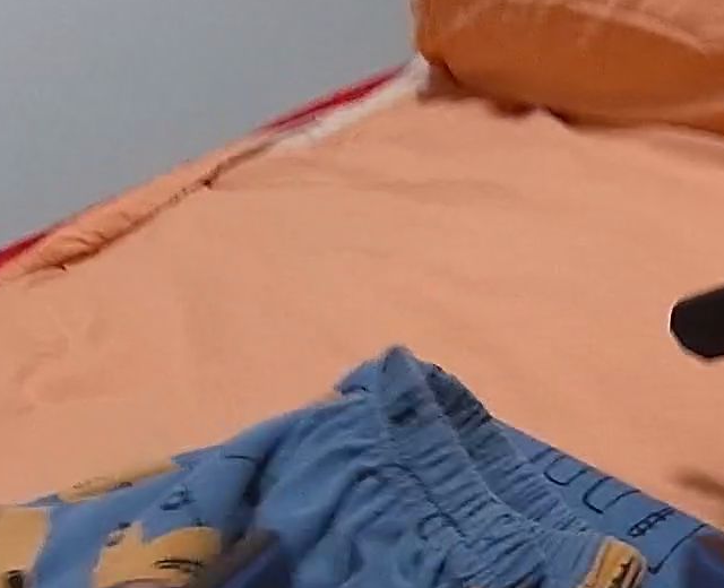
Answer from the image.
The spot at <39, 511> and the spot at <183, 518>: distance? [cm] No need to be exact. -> 6 cm
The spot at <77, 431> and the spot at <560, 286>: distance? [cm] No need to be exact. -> 23 cm
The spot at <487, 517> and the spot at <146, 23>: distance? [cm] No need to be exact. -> 162 cm
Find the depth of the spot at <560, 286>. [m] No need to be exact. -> 0.37 m
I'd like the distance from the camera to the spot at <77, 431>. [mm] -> 365 mm
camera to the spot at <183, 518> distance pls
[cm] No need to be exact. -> 22 cm
